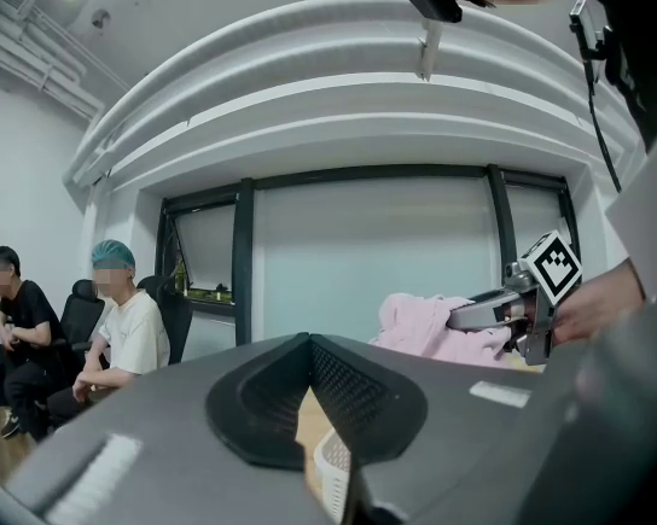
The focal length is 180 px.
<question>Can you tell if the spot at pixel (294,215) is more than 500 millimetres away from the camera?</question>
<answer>Yep</answer>
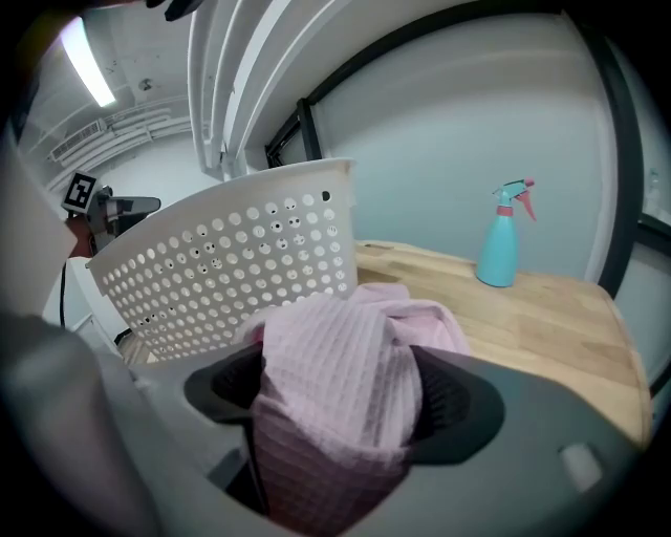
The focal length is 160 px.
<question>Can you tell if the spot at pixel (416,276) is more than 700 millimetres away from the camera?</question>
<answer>Nope</answer>
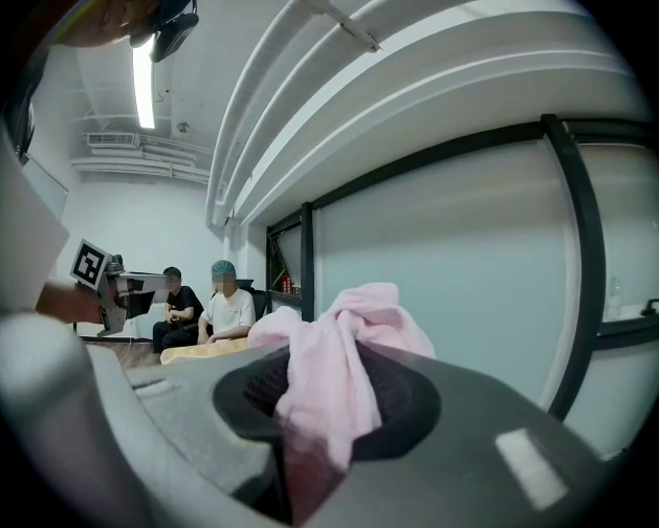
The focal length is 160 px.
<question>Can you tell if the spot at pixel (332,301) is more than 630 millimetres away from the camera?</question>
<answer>Yep</answer>
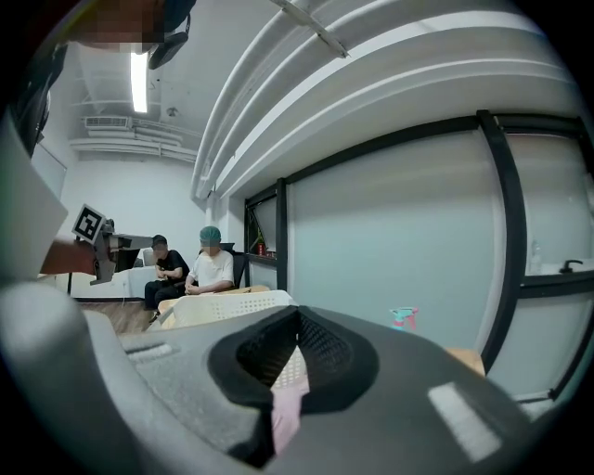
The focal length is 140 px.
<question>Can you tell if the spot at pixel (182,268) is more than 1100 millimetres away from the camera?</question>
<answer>Yep</answer>
